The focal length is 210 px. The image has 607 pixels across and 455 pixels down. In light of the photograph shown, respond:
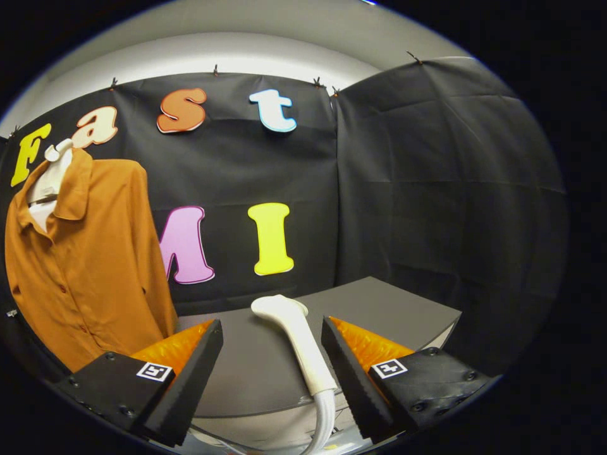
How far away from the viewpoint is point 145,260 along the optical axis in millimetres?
251

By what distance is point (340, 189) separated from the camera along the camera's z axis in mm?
1015

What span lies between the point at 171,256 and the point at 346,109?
1190 millimetres

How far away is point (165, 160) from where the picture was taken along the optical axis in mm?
607

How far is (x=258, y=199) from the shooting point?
31.95 inches

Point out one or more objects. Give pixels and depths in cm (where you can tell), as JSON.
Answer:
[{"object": "white hanger", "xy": [55, 158]}, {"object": "ribbed pale hose", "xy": [323, 420]}, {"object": "desk", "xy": [399, 313], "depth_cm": 36.1}, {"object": "shirt", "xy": [84, 265]}, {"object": "steamer", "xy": [299, 344], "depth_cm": 24.8}, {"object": "black cloth wall", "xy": [431, 189], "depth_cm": 68.5}]

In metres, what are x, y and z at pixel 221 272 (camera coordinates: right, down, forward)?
(-0.314, 0.199, 0.742)

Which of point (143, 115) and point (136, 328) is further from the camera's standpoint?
point (143, 115)

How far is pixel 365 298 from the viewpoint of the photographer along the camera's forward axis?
441mm

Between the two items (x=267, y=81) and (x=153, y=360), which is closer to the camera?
(x=153, y=360)

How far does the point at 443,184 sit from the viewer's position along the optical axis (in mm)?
637

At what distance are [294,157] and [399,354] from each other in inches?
36.12

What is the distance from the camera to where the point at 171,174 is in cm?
62.6

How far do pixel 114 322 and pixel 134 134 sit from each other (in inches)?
30.15

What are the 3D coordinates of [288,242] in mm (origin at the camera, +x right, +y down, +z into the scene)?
(-63, 73, 887)

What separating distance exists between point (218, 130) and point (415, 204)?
0.86 metres

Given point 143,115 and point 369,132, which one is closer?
point 143,115

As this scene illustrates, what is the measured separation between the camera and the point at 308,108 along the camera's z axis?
910 mm
